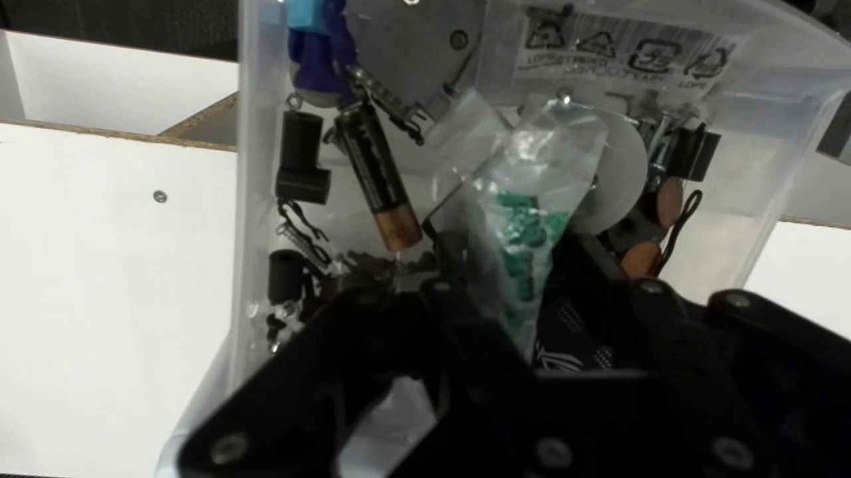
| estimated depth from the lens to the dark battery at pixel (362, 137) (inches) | 6 |
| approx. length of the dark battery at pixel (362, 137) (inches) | 2 |
